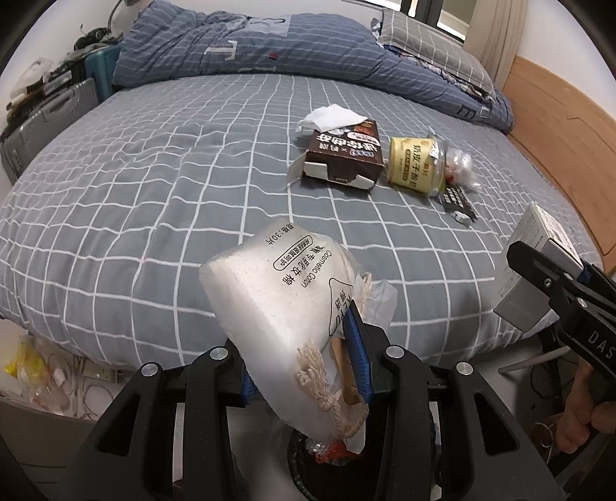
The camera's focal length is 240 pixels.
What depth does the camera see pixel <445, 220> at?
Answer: It's 27.0 cm away.
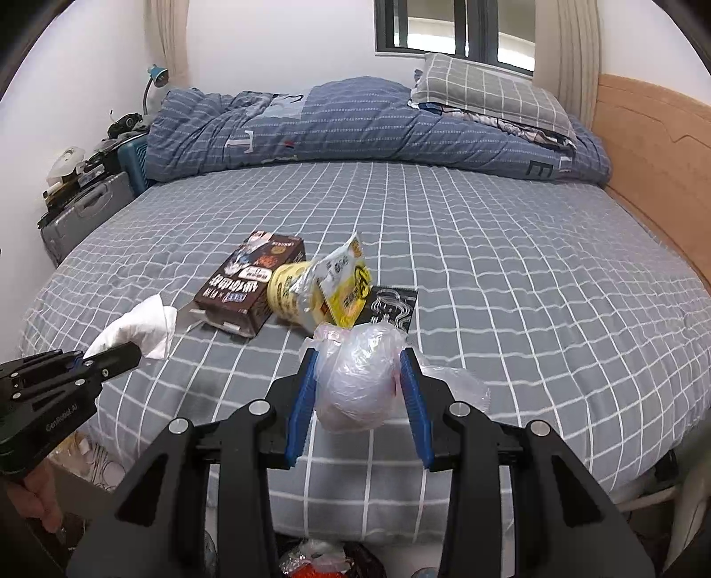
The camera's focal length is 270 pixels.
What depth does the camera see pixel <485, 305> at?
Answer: It's 33.4 cm away.
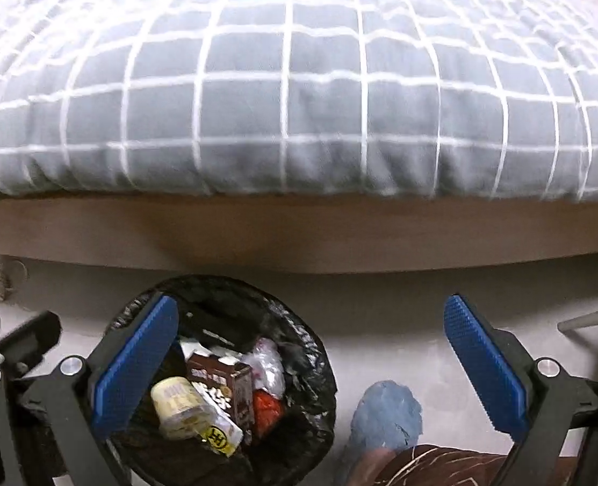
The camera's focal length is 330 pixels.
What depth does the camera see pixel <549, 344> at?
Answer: It's 57.0 cm away.
